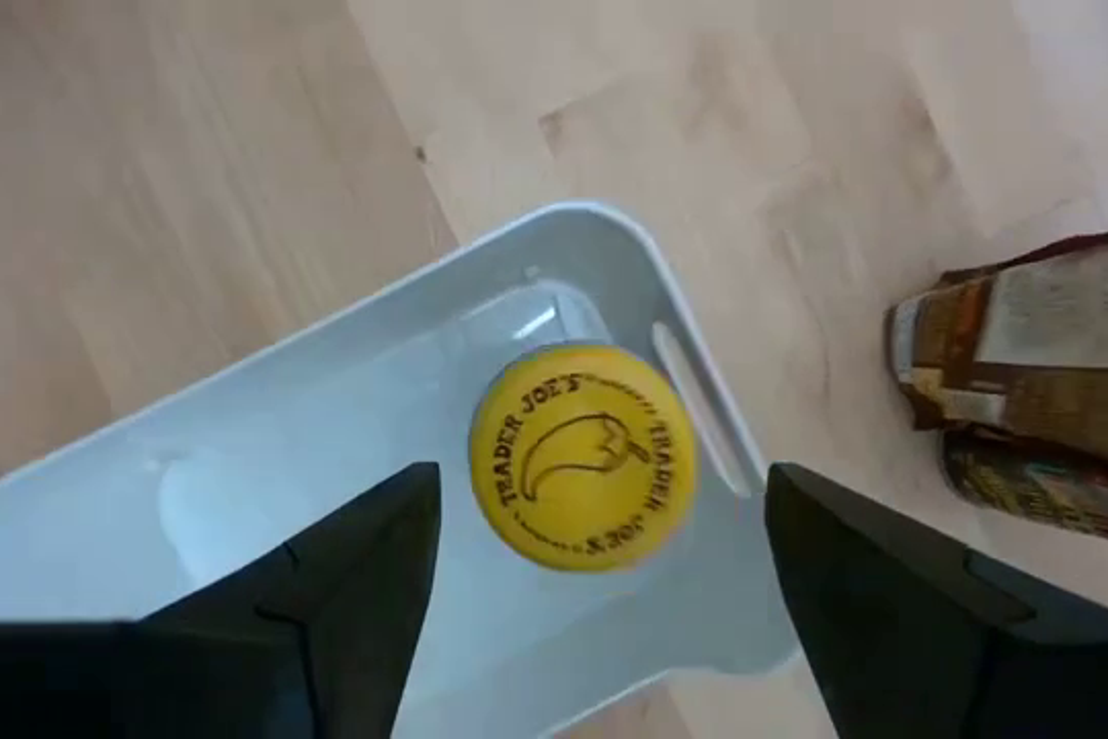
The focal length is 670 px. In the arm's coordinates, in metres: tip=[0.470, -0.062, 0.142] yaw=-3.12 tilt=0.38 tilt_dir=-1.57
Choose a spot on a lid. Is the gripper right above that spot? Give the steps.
Lid: at (581, 434)
Going straight down, the gripper lands at: (592, 467)
Offset right in the image ≈ -0.002 m
Offset up in the image ≈ 0.006 m
Image right, in the arm's axes = (cos(yaw), sin(yaw)) = (cos(-3.12), sin(-3.12)) = (-1.000, -0.022)
Image up, in the arm's axes = (-sin(yaw), cos(yaw)) = (0.022, -1.000)
Move = offset right × image right + offset up × image up = -0.002 × (-1.000, -0.022) + 0.006 × (0.022, -1.000) = (0.002, -0.006) m
Goal = tip + move = (0.470, -0.062) + (0.002, -0.006) = (0.472, -0.068) m
Distance to move = √(0.002² + (-0.006)²) = 0.006 m
Lined up (within 0.02 m)? 0.006 < 0.02, so yes
